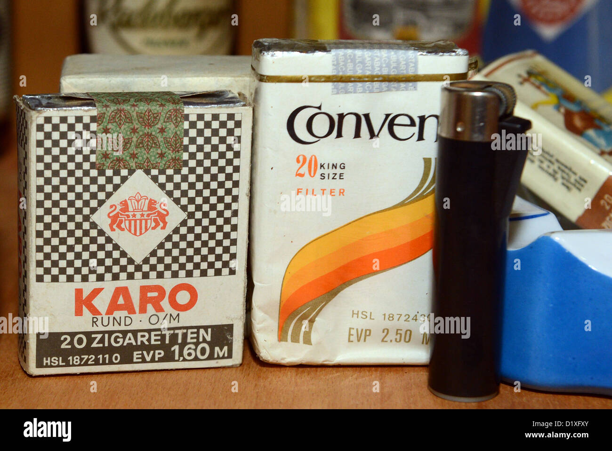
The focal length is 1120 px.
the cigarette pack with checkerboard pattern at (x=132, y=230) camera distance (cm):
27.5
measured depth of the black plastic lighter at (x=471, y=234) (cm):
26.3
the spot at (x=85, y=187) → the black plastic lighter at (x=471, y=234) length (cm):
9.3
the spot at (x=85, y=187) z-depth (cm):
27.0
